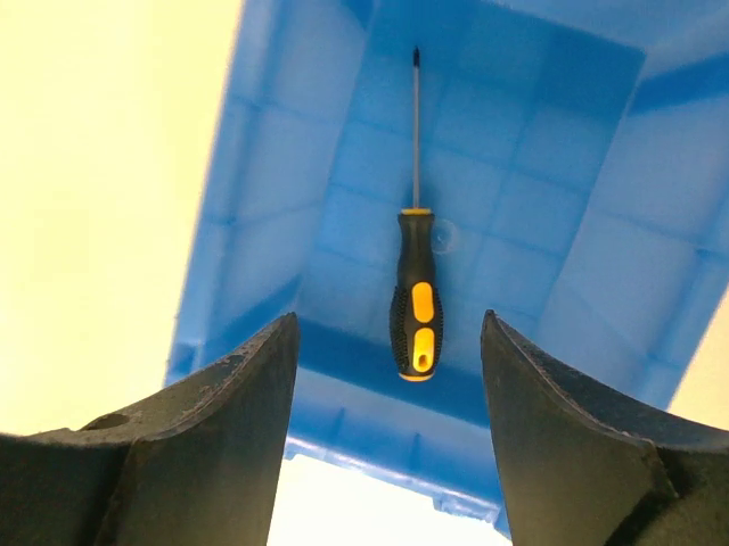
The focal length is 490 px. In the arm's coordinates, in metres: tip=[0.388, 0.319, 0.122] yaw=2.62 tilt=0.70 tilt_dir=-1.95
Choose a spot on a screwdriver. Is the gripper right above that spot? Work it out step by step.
Screwdriver: at (415, 309)
Where the gripper would land: (411, 272)
Offset right in the picture ≈ 0.002 m
Offset up in the picture ≈ -0.017 m
Picture right, in the arm's axes = (cos(yaw), sin(yaw)) = (cos(2.62), sin(2.62)) = (-0.867, 0.498)
Picture up, in the arm's axes = (-sin(yaw), cos(yaw)) = (-0.498, -0.867)
Move = offset right × picture right + offset up × picture up = 0.002 × (-0.867, 0.498) + (-0.017) × (-0.498, -0.867) = (0.007, 0.016) m
Goal = tip + move = (0.388, 0.319) + (0.007, 0.016) = (0.395, 0.335) m
Length of the move = √(0.007² + 0.016²) = 0.017 m
Lined up (within 0.02 m)? 0.017 < 0.02, so yes
